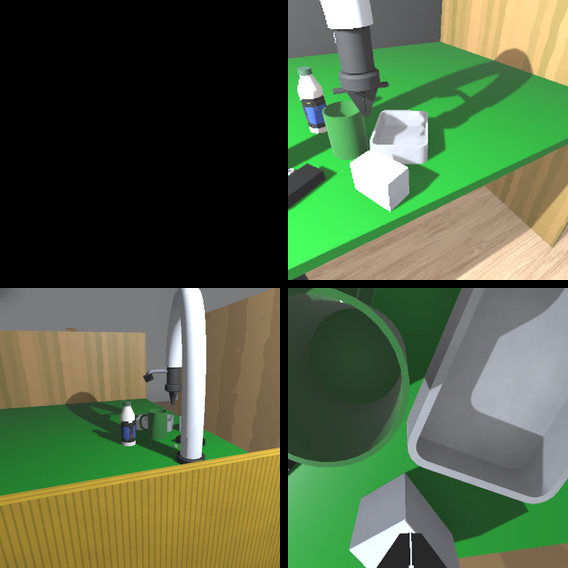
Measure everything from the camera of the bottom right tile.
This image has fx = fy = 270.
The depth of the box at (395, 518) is 20.4 cm.
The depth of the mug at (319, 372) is 21.3 cm.
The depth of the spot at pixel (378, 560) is 20.7 cm.
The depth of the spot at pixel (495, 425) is 24.6 cm.
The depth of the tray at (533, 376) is 23.3 cm.
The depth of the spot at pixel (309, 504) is 26.2 cm.
